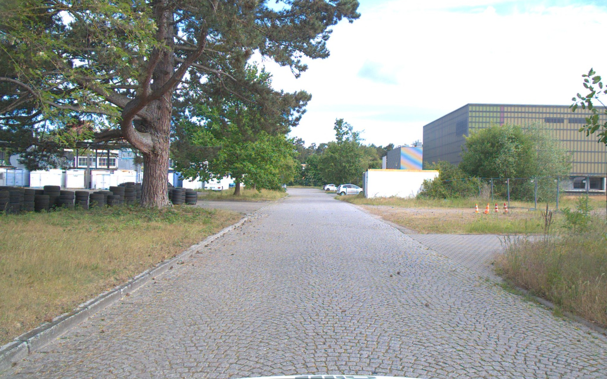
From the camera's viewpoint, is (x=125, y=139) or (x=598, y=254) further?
(x=125, y=139)

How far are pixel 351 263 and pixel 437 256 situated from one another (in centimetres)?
240

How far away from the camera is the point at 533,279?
26.5 ft

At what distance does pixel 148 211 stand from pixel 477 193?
31.4m

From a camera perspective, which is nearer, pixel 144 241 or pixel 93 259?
pixel 93 259

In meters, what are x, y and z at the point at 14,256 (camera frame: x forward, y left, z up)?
(8.52, 4.91, -1.11)

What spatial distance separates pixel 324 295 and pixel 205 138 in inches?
1365

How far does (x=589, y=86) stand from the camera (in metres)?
7.35

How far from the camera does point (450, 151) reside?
6516 cm

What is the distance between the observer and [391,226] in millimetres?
19036

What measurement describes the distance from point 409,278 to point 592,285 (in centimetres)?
279

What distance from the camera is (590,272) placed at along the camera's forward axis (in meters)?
7.67

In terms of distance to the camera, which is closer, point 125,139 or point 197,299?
point 197,299

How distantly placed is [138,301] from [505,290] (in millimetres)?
5623

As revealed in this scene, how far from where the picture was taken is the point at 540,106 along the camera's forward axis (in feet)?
190

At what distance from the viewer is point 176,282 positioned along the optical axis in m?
8.40

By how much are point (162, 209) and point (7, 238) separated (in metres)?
9.06

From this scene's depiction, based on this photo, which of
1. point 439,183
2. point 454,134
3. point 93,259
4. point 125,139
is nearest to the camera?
point 93,259

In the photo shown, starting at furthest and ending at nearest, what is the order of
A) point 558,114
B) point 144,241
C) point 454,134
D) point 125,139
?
point 454,134, point 558,114, point 125,139, point 144,241

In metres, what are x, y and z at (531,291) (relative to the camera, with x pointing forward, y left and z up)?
(7.83, -3.42, -1.54)

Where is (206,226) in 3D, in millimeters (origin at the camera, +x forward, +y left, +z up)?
(16183, 3216, -1220)

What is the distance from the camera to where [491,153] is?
1716 inches

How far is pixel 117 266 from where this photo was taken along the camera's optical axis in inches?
327
